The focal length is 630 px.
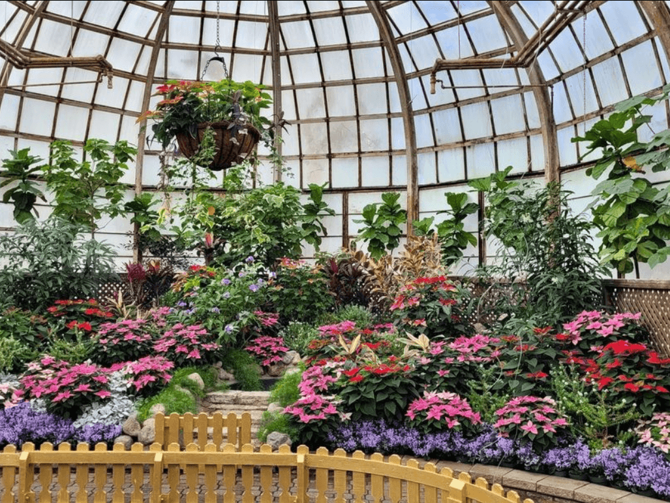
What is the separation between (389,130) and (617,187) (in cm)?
751

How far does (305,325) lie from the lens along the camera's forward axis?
726cm

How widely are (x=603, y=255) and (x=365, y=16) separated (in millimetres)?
6795

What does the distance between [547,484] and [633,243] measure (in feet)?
6.21

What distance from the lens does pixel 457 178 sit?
1066 cm

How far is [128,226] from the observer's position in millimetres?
10786

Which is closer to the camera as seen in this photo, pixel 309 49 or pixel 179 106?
pixel 179 106

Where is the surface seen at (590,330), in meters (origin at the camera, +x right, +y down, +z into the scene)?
(1.99, 0.62, 5.08)

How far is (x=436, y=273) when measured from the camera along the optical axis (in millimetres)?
6959

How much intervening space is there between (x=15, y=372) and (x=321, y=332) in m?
2.92

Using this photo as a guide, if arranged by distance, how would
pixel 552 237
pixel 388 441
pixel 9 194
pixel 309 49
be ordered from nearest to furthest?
pixel 388 441
pixel 552 237
pixel 9 194
pixel 309 49

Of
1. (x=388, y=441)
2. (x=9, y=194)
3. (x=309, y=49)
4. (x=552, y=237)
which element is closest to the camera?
(x=388, y=441)

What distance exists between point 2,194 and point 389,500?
8.56 metres

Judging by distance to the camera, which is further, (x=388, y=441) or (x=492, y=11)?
(x=492, y=11)

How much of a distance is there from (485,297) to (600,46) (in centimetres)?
412

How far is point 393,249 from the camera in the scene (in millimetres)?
10979

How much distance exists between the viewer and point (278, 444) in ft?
14.8

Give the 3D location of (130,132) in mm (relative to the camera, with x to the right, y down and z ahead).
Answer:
(-3581, -2070, 10880)

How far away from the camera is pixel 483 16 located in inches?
380

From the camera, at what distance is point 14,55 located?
749 centimetres

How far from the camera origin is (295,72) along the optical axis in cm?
1109

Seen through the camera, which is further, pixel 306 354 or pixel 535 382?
pixel 306 354

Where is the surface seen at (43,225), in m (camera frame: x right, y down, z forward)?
(-3.53, -0.32, 7.47)
